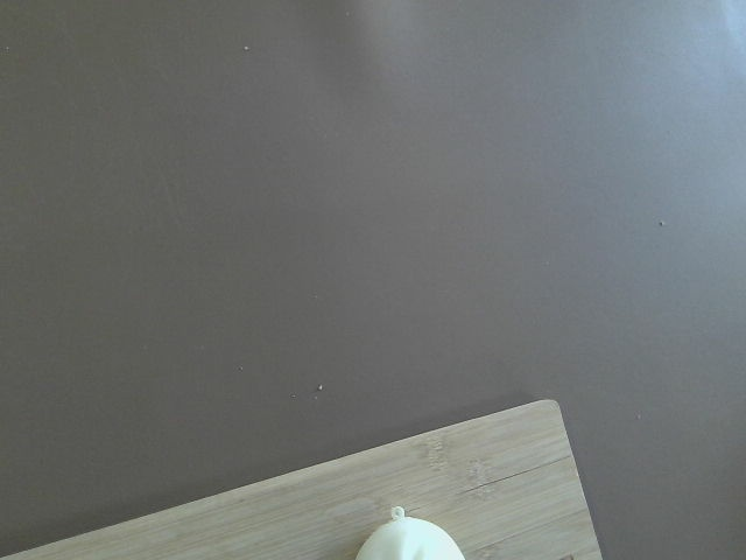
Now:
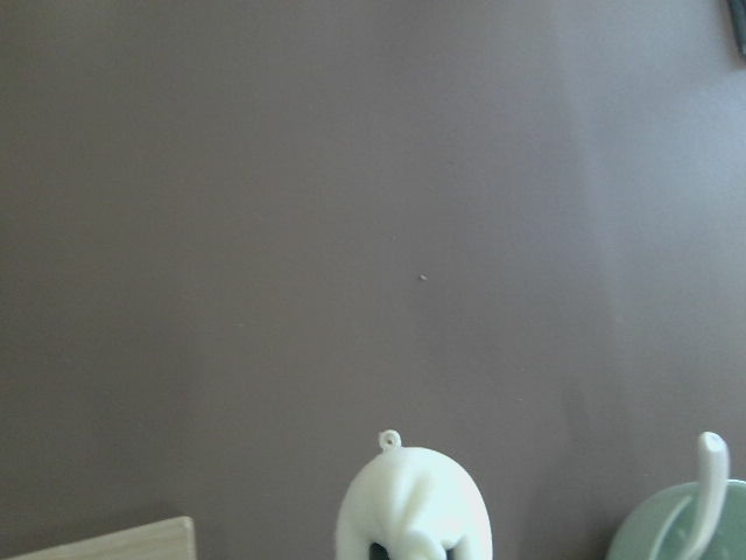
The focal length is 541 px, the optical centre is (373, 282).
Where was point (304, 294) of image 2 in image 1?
[572, 236]
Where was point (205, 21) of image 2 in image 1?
[477, 35]
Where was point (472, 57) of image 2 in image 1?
[664, 45]
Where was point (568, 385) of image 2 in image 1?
out of view
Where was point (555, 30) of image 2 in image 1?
[722, 18]
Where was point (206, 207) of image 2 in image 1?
[498, 174]
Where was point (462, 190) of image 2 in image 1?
[671, 152]
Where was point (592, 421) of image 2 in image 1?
out of view
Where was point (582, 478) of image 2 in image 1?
out of view
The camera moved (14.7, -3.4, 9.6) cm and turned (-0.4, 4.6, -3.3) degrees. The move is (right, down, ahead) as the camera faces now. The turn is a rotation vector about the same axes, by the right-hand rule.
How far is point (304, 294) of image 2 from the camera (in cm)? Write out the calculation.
In image 1: (572, 236)
Lens distortion: small
With the camera's turn undone = (572, 236) rotated by (0.4, -4.6, 3.3) degrees = (526, 243)
Parallax in x = 526 - 304 = 222 px
Pixels from centre = 526 - 373 = 153 px
Depth = (focal length * move right - pixels from centre * move ahead) / parallax = (541 * 14.7 - 153 * 9.6) / 222 = (7952.7 - 1468.8) / 222 = 6483.9 / 222 = 29.2 cm
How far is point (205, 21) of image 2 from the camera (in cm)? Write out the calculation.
In image 1: (477, 35)
Lens distortion: small
With the camera's turn undone = (477, 35) rotated by (0.4, -4.6, 3.3) degrees = (447, 39)
Parallax in x = 447 - 205 = 242 px
Pixels from centre = 447 - 373 = 74 px
Depth = (focal length * move right - pixels from centre * move ahead) / parallax = (541 * 14.7 - 74 * 9.6) / 242 = (7952.7 - 710.4) / 242 = 7242.3 / 242 = 29.9 cm
